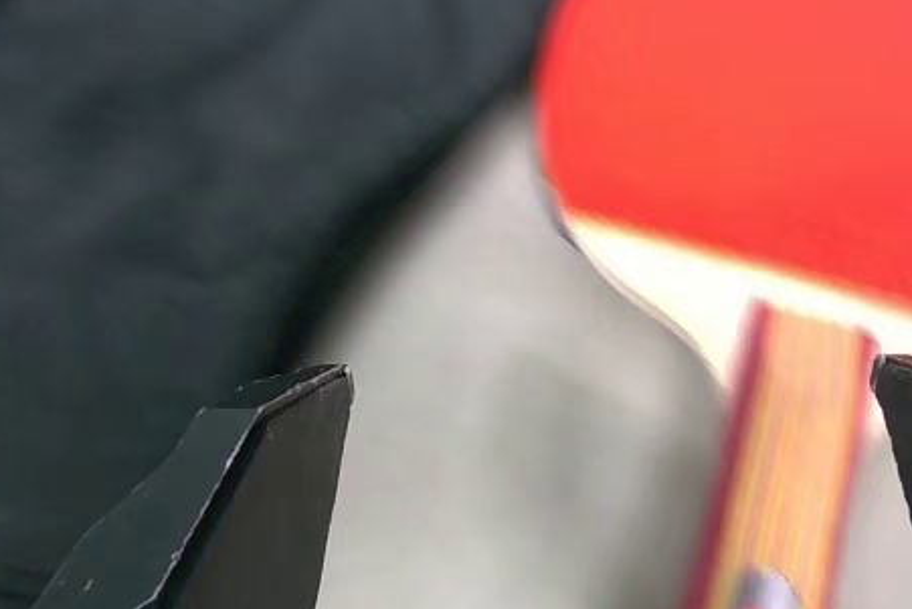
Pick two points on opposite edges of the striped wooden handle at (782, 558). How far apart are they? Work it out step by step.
True size ≈ 2.4 cm
Edges: (705, 537), (834, 572)
Size in pixels = sqrt((834 - 705)^2 + (572 - 537)^2) = 134 px
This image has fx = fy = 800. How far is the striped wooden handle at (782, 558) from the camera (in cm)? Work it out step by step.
Depth = focal length * true size / size in pixels = 800 * 2.4 / 134 = 14.3 cm
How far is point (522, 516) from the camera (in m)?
0.18
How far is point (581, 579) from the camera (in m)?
0.17
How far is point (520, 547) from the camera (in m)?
0.18
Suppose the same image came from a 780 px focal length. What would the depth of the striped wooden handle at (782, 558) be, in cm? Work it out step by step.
Depth = focal length * true size / size in pixels = 780 * 2.4 / 134 = 14.0 cm
